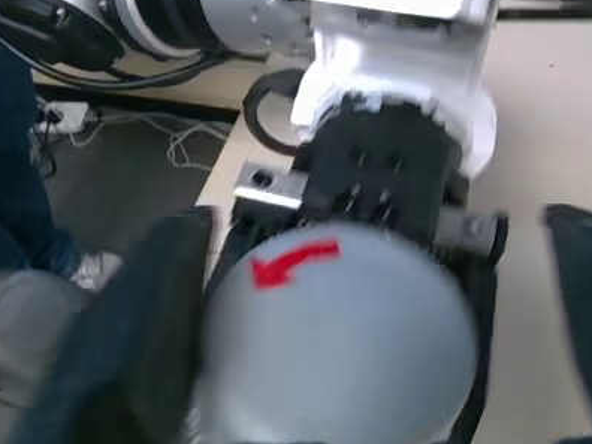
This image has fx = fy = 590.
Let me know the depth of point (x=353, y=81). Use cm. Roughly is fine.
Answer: Estimated at 20 cm.
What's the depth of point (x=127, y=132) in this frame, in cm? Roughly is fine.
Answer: It's about 121 cm away.
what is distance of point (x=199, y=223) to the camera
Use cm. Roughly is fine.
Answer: It's 11 cm away.
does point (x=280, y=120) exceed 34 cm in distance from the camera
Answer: yes
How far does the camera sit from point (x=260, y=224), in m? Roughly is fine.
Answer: It's about 0.18 m away.
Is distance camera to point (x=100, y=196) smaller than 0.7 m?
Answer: no
